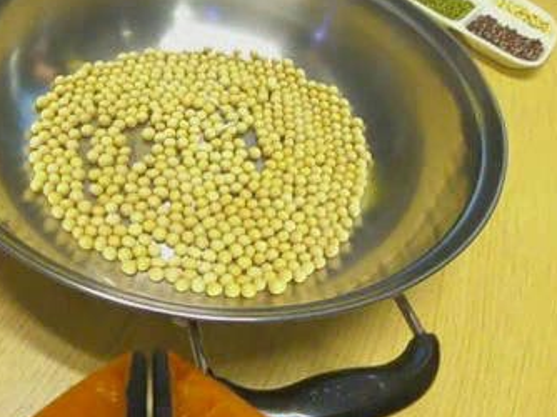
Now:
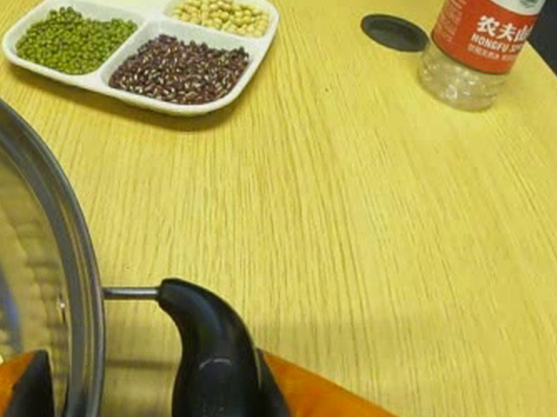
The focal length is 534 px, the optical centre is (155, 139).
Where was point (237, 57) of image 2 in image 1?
[536, 44]
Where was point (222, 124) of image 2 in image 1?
[529, 78]
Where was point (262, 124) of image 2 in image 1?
[549, 86]
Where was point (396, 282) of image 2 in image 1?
out of view
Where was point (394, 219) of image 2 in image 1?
out of view
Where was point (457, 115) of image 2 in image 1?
out of view
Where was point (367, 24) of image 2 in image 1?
out of view
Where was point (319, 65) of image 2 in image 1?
out of view
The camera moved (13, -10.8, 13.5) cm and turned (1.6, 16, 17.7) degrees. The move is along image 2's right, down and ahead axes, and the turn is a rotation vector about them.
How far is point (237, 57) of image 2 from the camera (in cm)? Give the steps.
In image 1: (536, 44)
Lens distortion: too large to triangulate
Depth ≈ 33.3 cm
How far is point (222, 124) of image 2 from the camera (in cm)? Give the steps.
In image 1: (529, 78)
Lens distortion: too large to triangulate
Depth ≈ 30.3 cm
